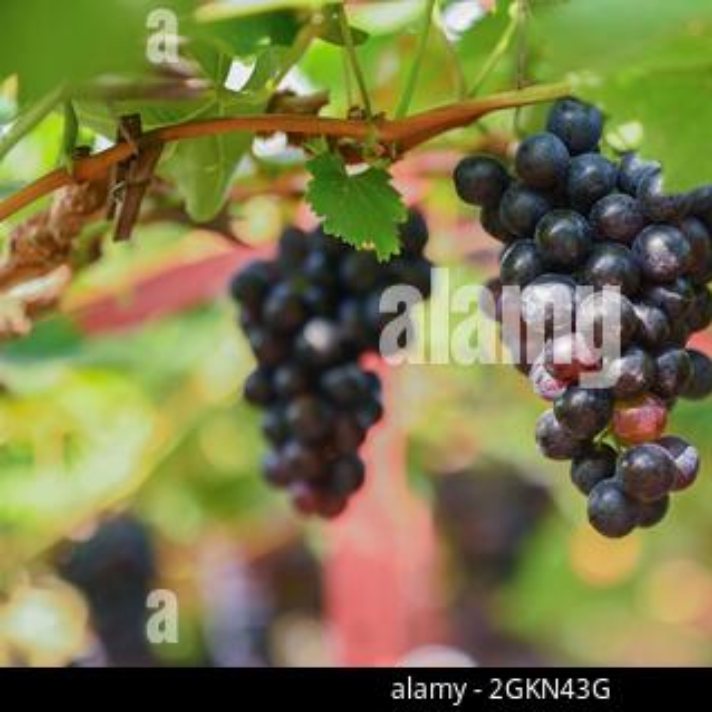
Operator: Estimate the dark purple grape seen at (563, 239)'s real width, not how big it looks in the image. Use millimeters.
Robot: Around 21 mm.
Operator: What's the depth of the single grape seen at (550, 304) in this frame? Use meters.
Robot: Around 0.847 m.
